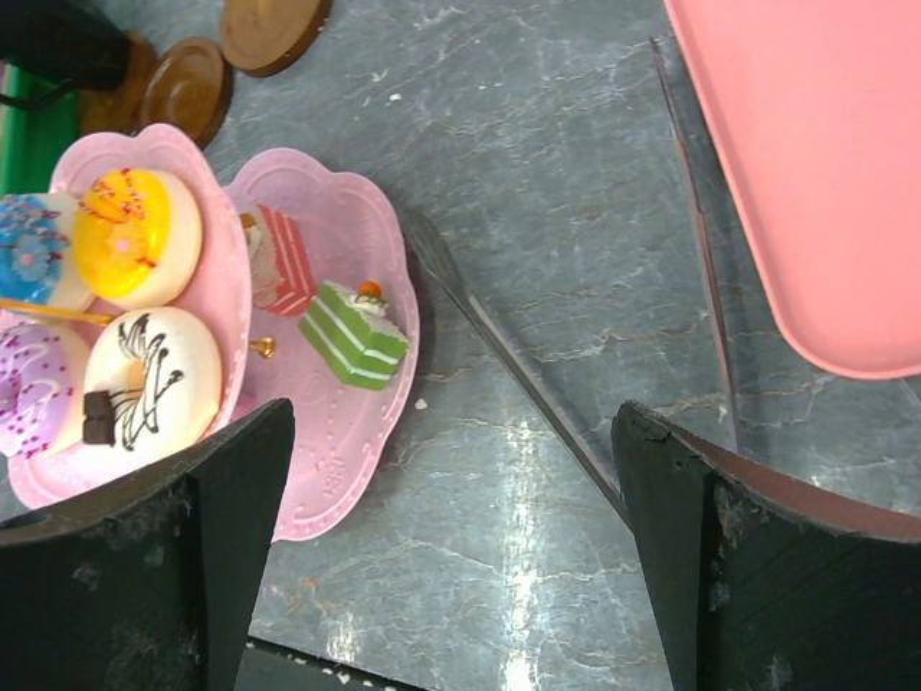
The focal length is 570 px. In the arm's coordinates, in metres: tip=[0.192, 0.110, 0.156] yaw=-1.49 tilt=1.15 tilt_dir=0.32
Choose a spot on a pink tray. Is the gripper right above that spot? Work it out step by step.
Pink tray: pixel (808, 85)
Where the gripper would land: (593, 436)
Error right in the picture ~ 0.110 m
Error up in the picture ~ 0.154 m
Picture right, in the arm's axes = (cos(yaw), sin(yaw)) = (cos(-1.49), sin(-1.49)) = (0.081, -0.997)
Picture up, in the arm's axes = (-sin(yaw), cos(yaw)) = (0.997, 0.081)
Move = error right * picture right + error up * picture up = 0.110 * (0.081, -0.997) + 0.154 * (0.997, 0.081) = (0.162, -0.097) m
Target = tip + move = (0.192, 0.110) + (0.162, -0.097) = (0.354, 0.013) m
Distance to move = sqrt(0.162**2 + (-0.097)**2) = 0.189 m
Lined up (within 0.02 m)? 0.189 >= 0.02, so no
